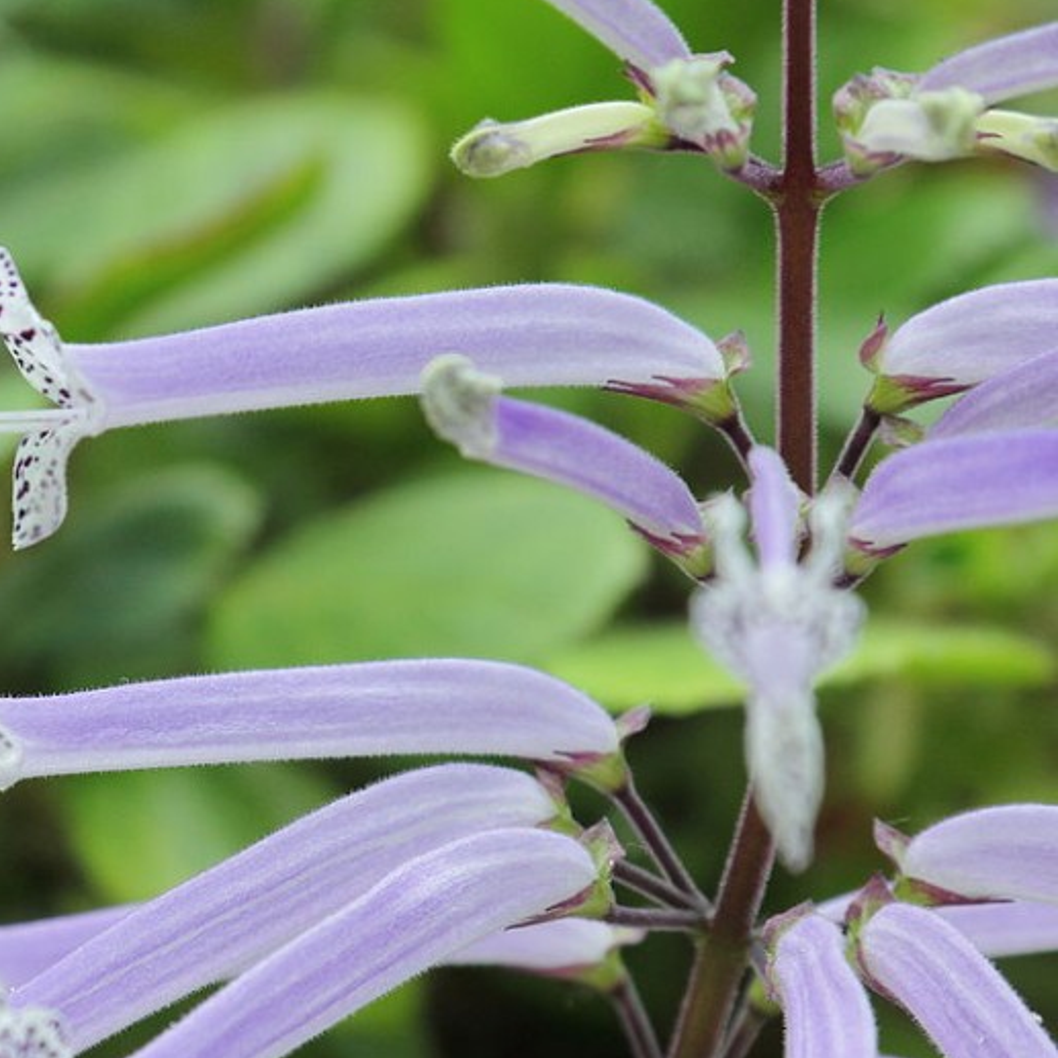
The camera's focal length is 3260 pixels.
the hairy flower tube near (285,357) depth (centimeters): 10.6
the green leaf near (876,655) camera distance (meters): 0.154
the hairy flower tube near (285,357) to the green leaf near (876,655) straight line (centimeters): 5.6
